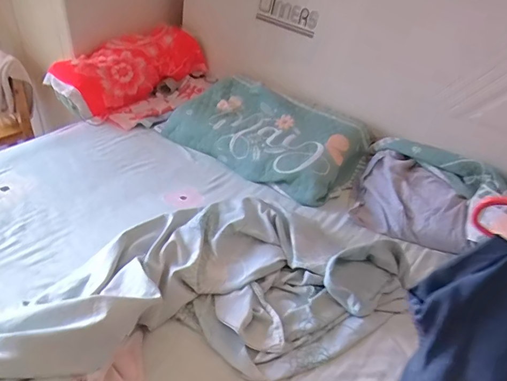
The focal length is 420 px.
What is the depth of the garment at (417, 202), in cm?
114.3
